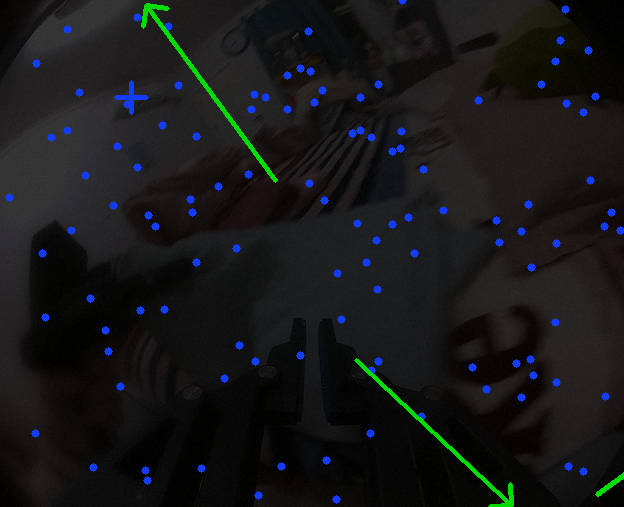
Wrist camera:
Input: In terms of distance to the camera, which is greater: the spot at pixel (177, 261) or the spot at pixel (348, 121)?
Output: the spot at pixel (348, 121)
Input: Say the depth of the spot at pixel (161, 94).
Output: 2186 millimetres
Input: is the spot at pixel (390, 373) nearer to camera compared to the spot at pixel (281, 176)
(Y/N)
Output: Y
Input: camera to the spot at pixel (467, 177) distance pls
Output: 270 millimetres
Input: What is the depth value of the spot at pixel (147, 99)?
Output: 2013 millimetres
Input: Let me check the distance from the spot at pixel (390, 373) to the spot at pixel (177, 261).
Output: 177 millimetres
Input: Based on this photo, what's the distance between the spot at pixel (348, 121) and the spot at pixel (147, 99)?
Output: 2615 millimetres
